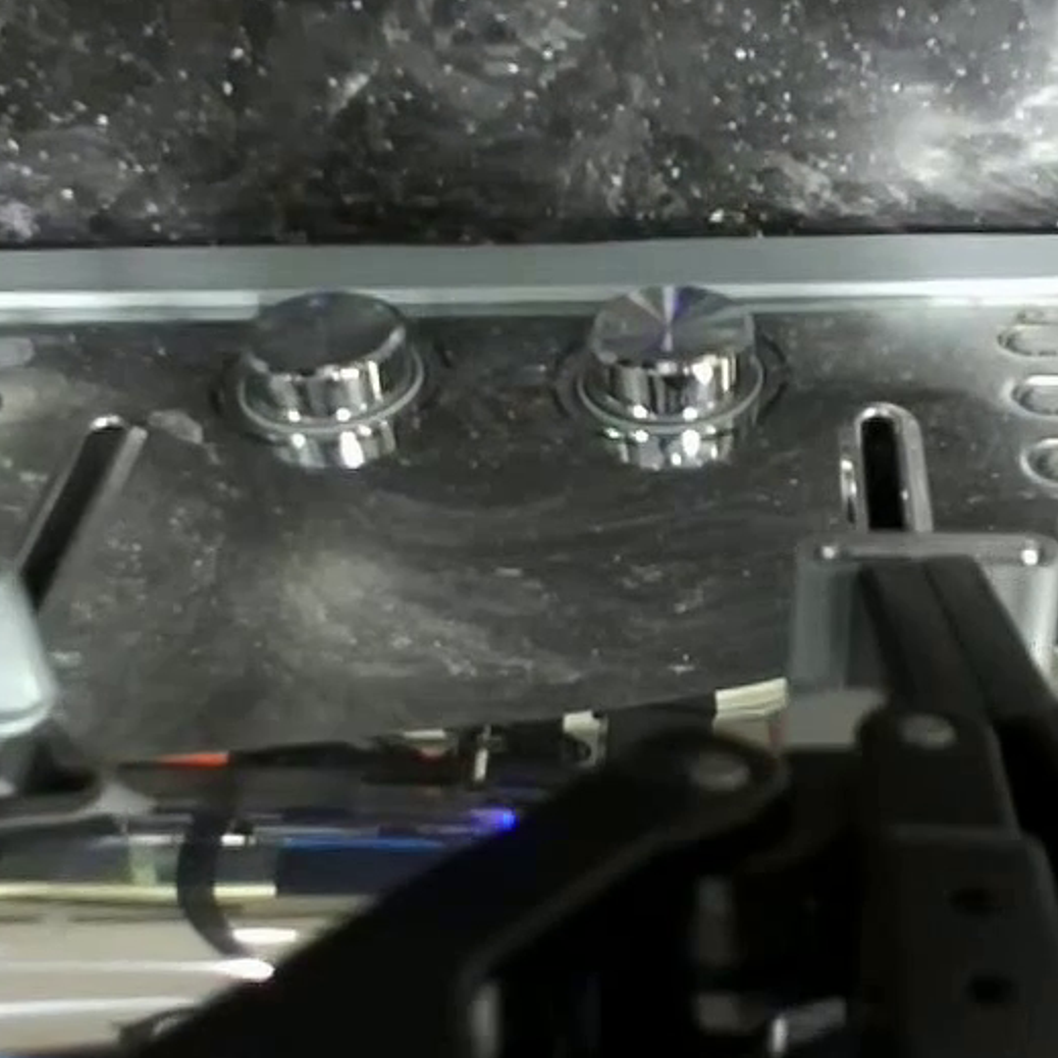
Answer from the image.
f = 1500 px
The knob at (675, 361) sits 22.9cm from the camera.
A gripper closing on the knob at (675, 361) needs an opening of about 2.6cm.
